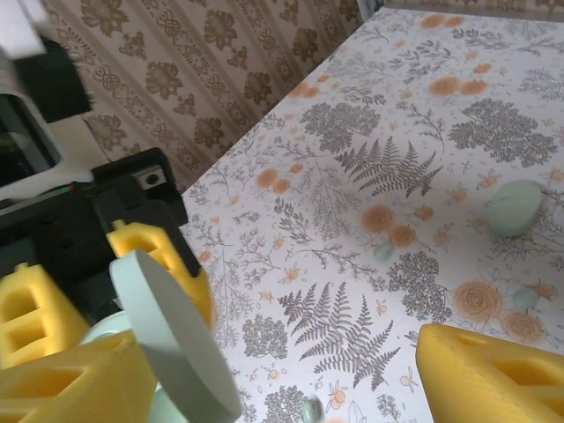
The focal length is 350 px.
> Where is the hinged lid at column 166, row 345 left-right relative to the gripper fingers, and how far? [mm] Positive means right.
-28
